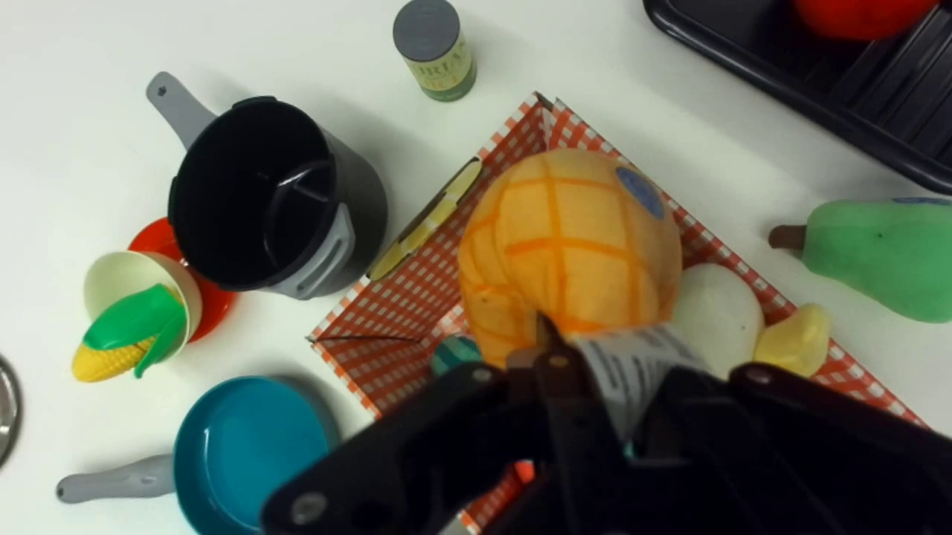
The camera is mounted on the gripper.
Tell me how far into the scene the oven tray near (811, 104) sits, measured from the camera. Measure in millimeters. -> About 323 mm
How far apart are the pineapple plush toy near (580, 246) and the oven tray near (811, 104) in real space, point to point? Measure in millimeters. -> About 269 mm
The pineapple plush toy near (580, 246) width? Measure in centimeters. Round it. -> About 6 cm
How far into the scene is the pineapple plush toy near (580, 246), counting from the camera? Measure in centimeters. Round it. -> About 14 cm
